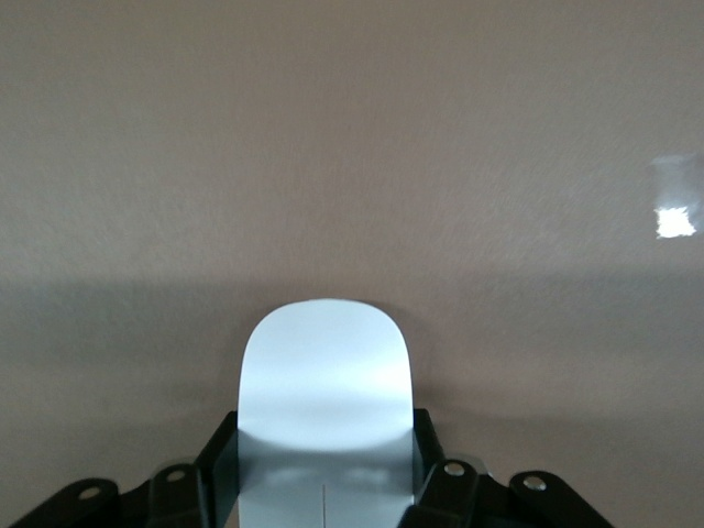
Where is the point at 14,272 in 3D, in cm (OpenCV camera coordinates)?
(-13.2, 0.1, 16.4)

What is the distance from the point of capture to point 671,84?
157 mm

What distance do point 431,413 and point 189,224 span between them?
0.116 m

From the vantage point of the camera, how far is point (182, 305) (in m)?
0.162

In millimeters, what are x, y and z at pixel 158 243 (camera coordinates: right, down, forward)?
(-75, -10, 162)

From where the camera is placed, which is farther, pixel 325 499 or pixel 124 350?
pixel 124 350

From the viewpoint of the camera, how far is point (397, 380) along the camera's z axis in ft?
0.474

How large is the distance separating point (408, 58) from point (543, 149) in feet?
0.200

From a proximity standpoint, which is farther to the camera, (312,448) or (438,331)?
(438,331)

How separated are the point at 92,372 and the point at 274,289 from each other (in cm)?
7.8

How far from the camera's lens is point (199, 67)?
162 mm

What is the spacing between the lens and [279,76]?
161 mm

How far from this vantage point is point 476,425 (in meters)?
0.159

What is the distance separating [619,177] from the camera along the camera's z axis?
0.158 meters

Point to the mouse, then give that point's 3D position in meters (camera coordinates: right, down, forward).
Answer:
(325, 380), at (-0.010, 0.038, 0.144)

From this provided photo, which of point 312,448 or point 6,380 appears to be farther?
point 6,380

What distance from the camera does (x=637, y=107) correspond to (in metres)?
0.158

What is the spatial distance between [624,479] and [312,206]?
0.155 m
